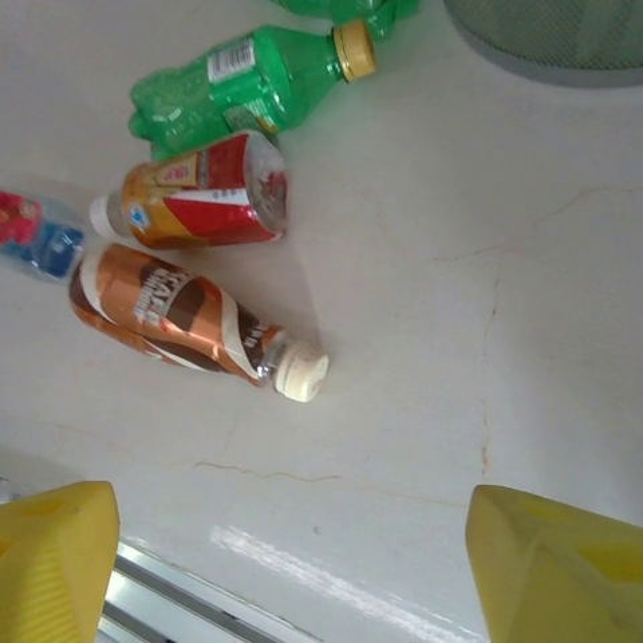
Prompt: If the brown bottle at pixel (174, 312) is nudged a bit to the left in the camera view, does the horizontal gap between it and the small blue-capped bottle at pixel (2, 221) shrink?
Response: yes

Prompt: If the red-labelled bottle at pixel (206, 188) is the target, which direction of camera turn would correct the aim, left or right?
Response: left

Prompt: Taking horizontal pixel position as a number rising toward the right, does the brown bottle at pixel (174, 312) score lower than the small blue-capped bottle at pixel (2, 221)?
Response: no

